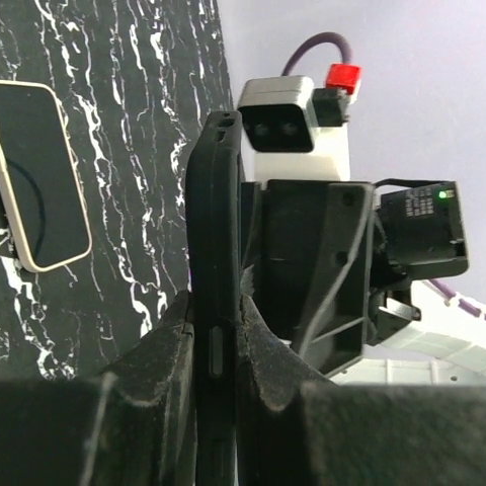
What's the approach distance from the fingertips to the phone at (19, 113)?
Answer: The forward distance from the fingertips along the gripper's axis to the phone at (19, 113) is 21.9 centimeters.
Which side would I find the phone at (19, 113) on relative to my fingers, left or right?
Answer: The phone at (19, 113) lies to the gripper's left.
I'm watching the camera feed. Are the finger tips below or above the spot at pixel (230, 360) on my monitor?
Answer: The finger tips appear above the spot at pixel (230, 360) in the image.
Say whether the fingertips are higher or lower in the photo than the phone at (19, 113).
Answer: In the photo, the fingertips appear lower than the phone at (19, 113).
